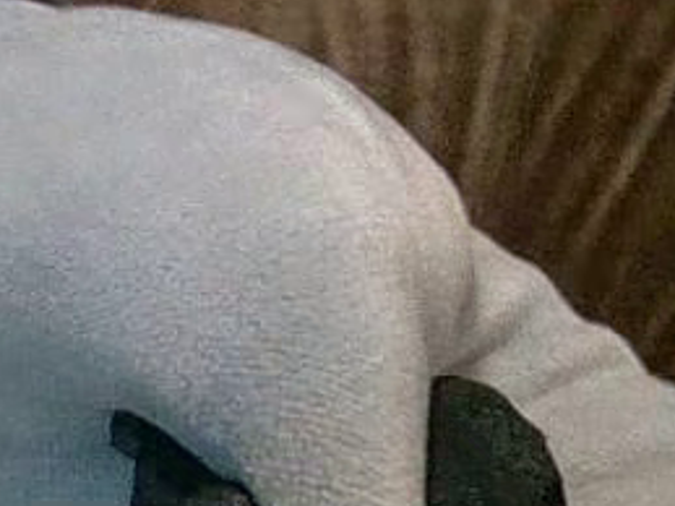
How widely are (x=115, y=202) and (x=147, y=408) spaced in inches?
0.65

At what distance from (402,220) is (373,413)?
0.017 m

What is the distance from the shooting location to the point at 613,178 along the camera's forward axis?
0.677 meters

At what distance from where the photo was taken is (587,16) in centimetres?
69.6

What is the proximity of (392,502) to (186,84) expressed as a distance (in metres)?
0.042

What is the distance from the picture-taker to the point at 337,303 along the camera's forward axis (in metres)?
0.072

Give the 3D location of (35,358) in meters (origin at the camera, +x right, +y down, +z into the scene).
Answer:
(-0.025, 0.009, 0.087)

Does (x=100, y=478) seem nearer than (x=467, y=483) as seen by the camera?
No

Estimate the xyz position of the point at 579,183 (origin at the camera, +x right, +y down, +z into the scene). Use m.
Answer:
(0.151, -0.042, 0.690)

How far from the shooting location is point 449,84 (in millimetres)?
717

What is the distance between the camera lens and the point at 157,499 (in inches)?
2.77

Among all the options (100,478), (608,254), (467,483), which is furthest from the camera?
(608,254)

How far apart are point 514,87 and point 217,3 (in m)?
0.200

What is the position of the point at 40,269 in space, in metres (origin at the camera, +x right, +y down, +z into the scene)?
(-0.024, 0.001, 0.084)

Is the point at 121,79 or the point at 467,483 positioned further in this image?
the point at 121,79

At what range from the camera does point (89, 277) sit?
8.1cm

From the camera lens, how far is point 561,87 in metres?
0.698

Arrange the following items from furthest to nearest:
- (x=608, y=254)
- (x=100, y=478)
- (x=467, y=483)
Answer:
(x=608, y=254)
(x=100, y=478)
(x=467, y=483)

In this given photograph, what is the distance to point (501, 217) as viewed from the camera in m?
0.718

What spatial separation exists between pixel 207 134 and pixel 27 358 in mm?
24

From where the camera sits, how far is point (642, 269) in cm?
66.5
